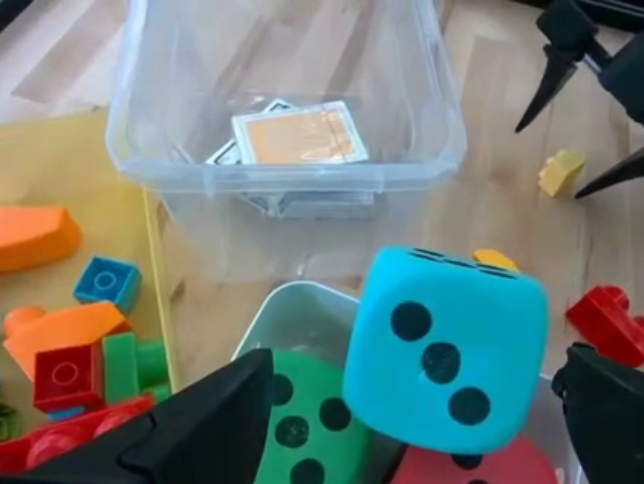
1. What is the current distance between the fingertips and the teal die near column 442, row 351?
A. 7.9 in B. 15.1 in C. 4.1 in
C. 4.1 in
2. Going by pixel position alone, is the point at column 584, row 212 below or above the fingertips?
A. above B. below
A. above
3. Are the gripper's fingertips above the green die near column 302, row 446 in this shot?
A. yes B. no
A. yes
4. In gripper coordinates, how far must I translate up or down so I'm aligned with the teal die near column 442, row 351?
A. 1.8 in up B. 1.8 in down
B. 1.8 in down
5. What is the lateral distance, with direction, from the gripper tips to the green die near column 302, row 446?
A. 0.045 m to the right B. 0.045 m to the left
B. 0.045 m to the left
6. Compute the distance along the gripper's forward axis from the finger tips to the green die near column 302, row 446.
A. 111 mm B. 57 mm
A. 111 mm
